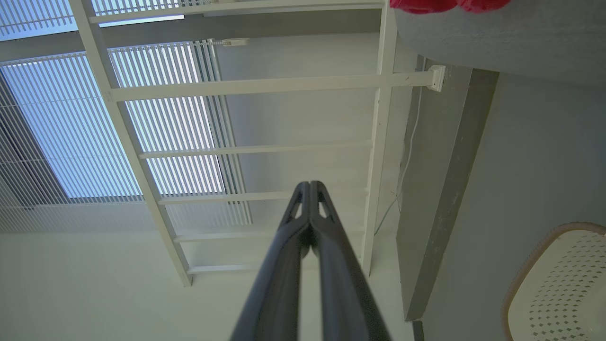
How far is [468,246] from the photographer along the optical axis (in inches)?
24.86

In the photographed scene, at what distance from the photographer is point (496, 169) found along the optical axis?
1.702 feet

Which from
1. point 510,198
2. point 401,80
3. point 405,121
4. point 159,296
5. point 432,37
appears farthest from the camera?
point 159,296

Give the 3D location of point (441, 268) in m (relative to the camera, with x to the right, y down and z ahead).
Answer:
(0.464, 0.324, 0.757)

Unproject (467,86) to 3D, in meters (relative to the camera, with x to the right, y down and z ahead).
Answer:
(0.414, -0.208, 0.570)

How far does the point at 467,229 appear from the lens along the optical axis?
0.629 m

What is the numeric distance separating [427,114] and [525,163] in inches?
10.46

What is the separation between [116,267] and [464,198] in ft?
4.522

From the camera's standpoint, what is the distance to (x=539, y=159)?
42.2 centimetres

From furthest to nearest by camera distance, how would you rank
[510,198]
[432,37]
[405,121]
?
[405,121]
[510,198]
[432,37]

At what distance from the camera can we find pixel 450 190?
669 mm

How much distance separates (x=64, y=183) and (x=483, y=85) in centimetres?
154.7

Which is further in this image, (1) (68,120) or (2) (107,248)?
(2) (107,248)

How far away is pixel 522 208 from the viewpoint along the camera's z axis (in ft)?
1.522

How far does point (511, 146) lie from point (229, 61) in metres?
0.724

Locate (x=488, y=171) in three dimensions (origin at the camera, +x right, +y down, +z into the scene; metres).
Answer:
(0.447, 0.003, 0.545)

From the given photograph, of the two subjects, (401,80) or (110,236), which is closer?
(401,80)

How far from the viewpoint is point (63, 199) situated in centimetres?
101.9

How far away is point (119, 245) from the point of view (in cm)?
107.2

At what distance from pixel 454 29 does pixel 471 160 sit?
505mm

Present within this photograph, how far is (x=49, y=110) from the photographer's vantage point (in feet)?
2.751

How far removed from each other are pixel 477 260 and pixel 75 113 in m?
1.403
